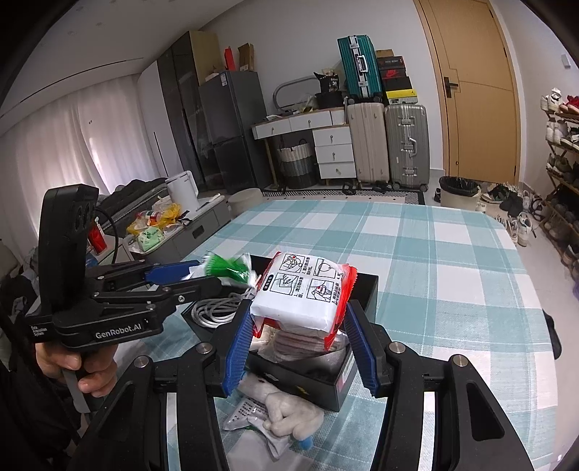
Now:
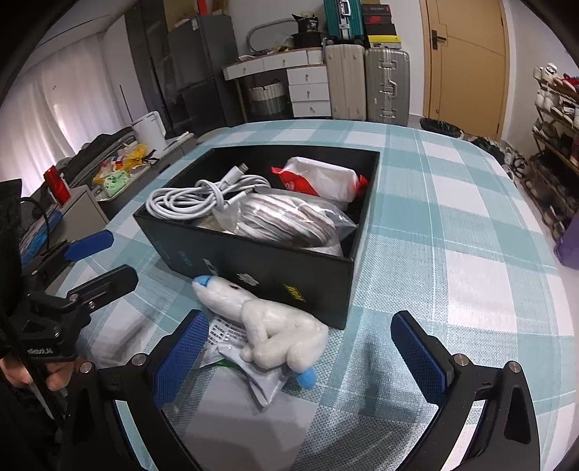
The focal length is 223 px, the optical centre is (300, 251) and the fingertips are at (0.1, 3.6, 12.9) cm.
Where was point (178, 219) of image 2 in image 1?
[216, 327]
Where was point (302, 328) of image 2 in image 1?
[304, 414]
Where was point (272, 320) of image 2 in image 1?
[285, 407]
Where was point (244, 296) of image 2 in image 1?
[268, 388]
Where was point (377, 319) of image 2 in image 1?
[365, 405]
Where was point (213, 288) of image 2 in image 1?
[246, 381]
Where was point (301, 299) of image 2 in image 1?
[307, 394]
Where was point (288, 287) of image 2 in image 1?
[298, 387]
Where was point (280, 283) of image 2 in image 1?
[292, 384]
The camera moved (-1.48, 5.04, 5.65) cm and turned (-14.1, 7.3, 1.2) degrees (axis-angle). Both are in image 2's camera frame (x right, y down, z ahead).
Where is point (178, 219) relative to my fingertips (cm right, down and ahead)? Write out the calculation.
Match in image 1: (216, 327)
Lens distortion: too large to triangulate
Estimated depth ≈ 13.4 cm
Right of the camera ≈ -8.2 cm
Down from the camera ≈ -2.1 cm
Offset = (right, down, depth) − fingertips = (-8.2, -2.1, 13.4) − (0.1, 3.6, 12.9) = (-8.3, -5.7, 0.5) cm
Between the fingers? no
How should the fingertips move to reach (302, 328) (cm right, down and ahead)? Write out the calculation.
Match in image 1: (304, 414)
Lens distortion: too large to triangulate
Estimated depth ≈ 10.8 cm
Right of the camera ≈ 0.1 cm
Down from the camera ≈ 3.9 cm
Offset = (right, down, depth) − fingertips = (0.1, 3.9, 10.8) − (0.1, 3.6, 12.9) = (0.0, 0.3, -2.1) cm
Between the fingers? yes
